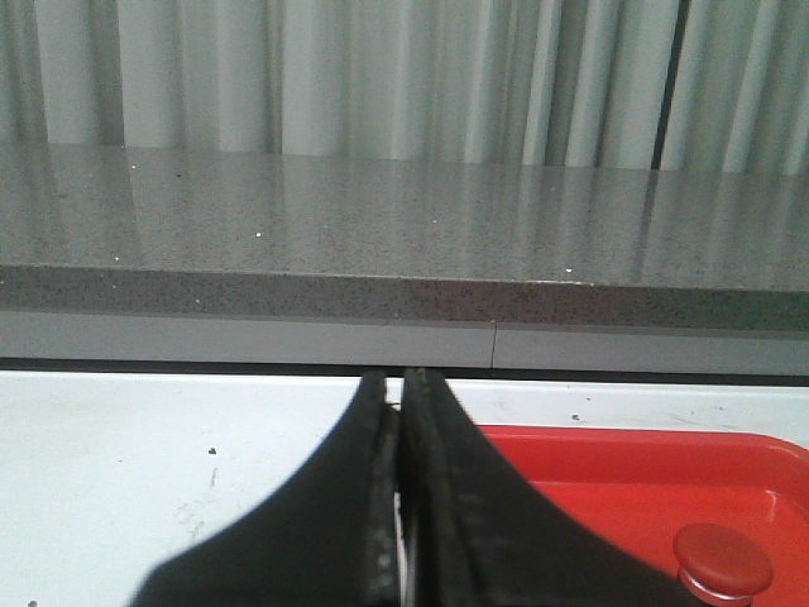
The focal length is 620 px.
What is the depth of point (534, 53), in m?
0.981
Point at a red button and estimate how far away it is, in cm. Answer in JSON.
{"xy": [723, 562], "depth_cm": 25.5}
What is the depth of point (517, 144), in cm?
103.6
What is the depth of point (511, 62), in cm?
98.5
